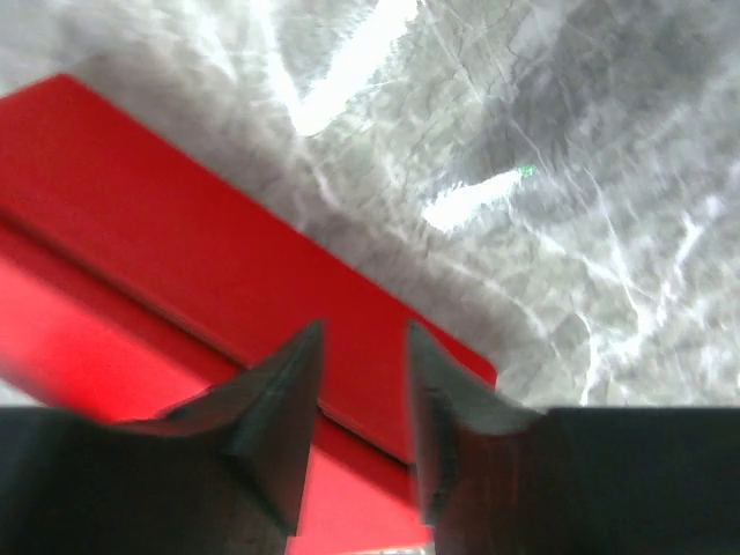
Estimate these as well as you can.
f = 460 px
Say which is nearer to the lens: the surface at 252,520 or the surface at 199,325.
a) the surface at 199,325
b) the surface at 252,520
b
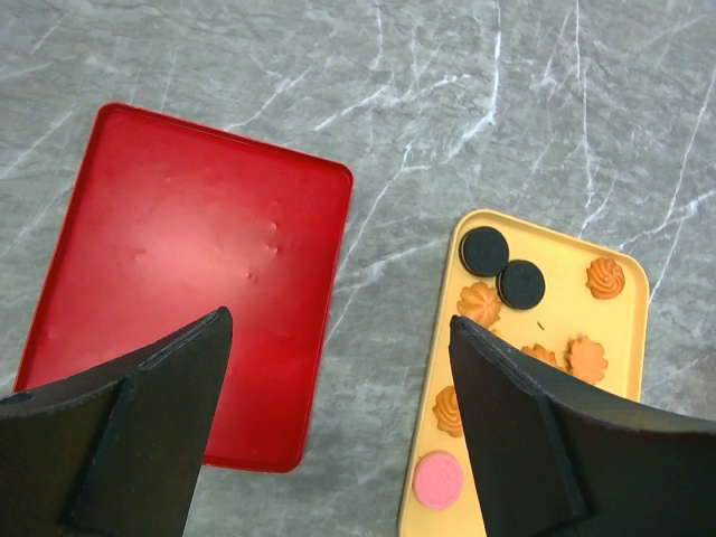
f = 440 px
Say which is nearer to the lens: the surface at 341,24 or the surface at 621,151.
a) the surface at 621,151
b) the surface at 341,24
b
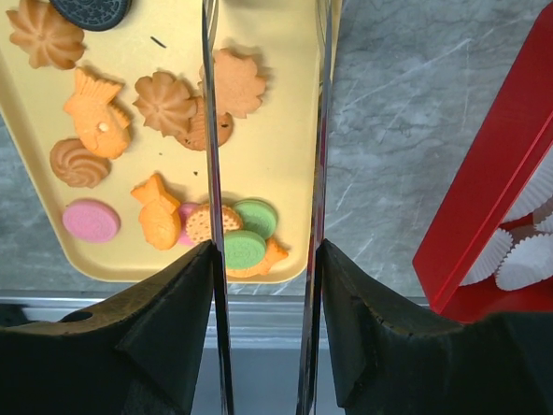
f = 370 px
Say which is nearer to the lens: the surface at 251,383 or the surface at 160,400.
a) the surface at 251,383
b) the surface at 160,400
b
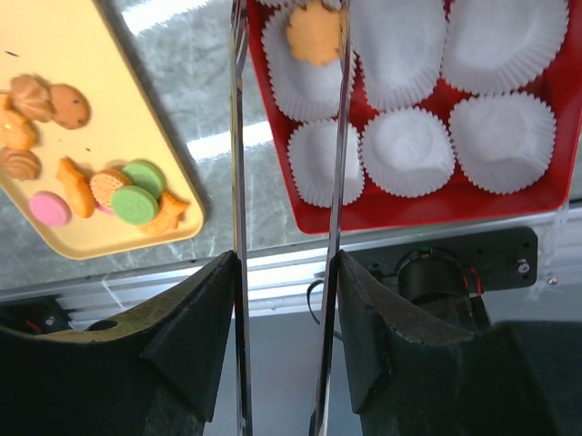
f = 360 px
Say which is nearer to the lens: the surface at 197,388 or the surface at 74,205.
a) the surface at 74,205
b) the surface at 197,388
b
